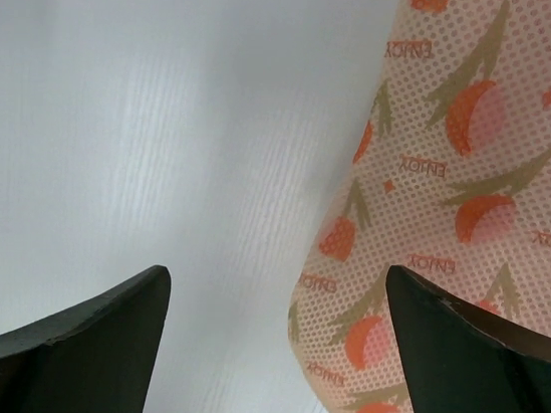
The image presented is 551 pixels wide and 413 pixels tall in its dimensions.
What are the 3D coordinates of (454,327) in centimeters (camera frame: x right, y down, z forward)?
(4.2, 2.8, 9.0)

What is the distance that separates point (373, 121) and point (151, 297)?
0.13 m

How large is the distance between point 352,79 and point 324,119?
2.5 centimetres

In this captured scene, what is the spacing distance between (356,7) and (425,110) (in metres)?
0.07

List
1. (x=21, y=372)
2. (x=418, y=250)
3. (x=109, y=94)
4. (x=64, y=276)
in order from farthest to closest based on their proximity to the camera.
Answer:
1. (x=64, y=276)
2. (x=109, y=94)
3. (x=418, y=250)
4. (x=21, y=372)

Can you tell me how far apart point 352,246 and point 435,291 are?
82 millimetres

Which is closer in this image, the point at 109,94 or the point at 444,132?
the point at 444,132

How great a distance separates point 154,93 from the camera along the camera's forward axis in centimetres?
24.5

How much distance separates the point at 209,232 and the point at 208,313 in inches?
2.36

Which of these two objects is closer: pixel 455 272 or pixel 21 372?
pixel 21 372

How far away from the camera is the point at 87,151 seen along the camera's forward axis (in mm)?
272

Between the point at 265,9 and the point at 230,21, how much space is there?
0.02 m

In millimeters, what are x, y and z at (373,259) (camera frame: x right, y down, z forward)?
(49, 26, 192)

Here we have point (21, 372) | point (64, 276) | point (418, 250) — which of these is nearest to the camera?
point (21, 372)

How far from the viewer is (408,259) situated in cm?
18.7

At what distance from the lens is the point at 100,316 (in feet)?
0.31

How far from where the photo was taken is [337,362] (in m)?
0.20

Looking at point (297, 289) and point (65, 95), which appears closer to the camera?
point (297, 289)

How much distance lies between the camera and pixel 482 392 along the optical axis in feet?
0.25

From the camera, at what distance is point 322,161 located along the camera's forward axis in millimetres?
223

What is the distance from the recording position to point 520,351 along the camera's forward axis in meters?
0.07

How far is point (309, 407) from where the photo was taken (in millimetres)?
269

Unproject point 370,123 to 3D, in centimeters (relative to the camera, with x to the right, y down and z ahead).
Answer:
(4.5, -3.9, 18.7)
